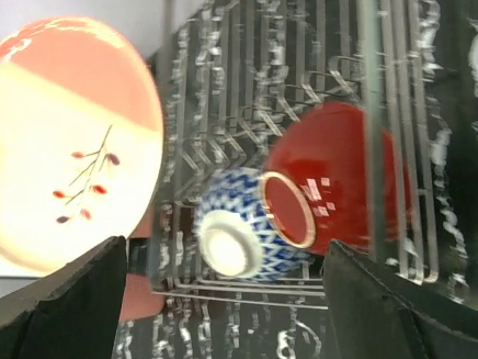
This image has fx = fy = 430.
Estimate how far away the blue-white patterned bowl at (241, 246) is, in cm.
38.6
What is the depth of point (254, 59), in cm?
56.4
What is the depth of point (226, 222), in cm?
36.8
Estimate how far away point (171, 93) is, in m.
0.772
